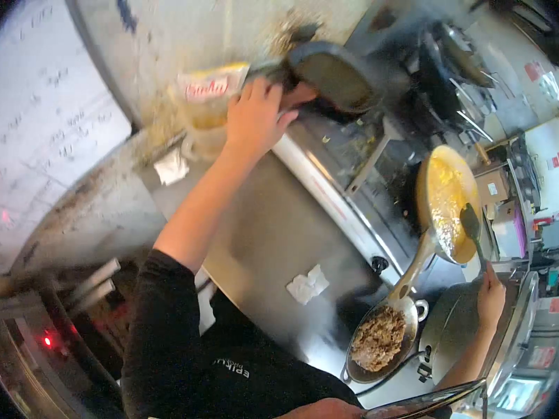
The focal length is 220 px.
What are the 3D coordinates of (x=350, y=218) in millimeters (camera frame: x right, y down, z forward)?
(161, 20, 471)

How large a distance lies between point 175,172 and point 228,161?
249 mm

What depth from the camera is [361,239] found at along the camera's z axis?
1.592 feet

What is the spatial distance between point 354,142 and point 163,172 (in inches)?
18.17

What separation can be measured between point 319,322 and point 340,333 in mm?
72

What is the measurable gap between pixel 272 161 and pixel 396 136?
0.35 m

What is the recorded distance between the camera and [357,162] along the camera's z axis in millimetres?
461

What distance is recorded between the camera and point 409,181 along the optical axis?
19.58 inches

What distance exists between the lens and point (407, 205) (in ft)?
1.57

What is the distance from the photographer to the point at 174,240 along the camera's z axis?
0.26 meters

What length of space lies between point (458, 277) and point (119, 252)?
1.48 metres

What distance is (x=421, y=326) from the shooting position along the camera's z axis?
21.95 inches

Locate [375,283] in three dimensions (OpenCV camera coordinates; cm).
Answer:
(28.4, 22.0, 56.2)

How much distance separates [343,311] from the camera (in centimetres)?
53.3

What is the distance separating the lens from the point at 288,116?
32.3cm

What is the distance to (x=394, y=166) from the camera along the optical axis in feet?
1.64

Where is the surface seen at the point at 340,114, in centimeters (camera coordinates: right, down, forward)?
(15.2, -23.5, 48.1)
